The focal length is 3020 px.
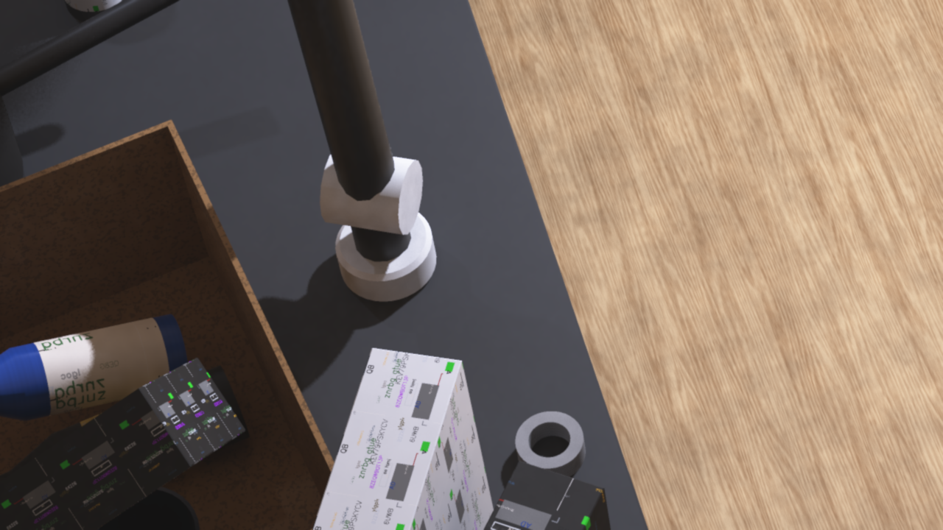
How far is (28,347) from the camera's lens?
7.520 ft

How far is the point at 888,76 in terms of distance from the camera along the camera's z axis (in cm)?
327.9

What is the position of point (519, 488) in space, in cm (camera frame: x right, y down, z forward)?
(3.2, 15.0, 202.5)

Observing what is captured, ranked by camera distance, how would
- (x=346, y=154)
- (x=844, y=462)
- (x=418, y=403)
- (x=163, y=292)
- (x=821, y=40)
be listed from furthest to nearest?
1. (x=821, y=40)
2. (x=844, y=462)
3. (x=163, y=292)
4. (x=346, y=154)
5. (x=418, y=403)

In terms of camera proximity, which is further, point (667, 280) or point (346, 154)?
point (667, 280)

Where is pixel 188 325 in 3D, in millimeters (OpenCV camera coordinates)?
(-225, 48, 2404)

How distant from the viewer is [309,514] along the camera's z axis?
2283mm

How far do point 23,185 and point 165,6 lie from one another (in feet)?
0.811

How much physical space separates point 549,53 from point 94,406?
111.6 centimetres

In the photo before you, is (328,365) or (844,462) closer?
(328,365)

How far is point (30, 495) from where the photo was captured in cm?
203.6

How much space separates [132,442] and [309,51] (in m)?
0.332

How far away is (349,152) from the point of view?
89.18 inches

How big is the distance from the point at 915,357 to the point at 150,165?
1.017 m

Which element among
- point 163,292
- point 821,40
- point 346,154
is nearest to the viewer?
point 346,154

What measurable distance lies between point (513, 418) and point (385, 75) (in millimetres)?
372

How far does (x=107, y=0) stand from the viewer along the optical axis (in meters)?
2.597

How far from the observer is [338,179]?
7.602 feet

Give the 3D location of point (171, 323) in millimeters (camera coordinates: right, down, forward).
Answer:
(-230, 45, 2318)

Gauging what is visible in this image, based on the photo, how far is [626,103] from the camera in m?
3.301

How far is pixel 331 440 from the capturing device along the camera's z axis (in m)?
2.325

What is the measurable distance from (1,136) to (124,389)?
0.278 meters

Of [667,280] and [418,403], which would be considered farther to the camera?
[667,280]
